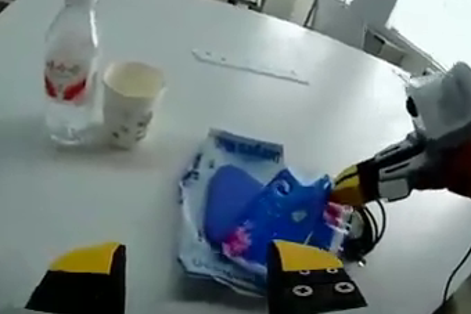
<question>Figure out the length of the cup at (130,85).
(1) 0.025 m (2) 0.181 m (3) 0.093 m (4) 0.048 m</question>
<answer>(3) 0.093 m</answer>
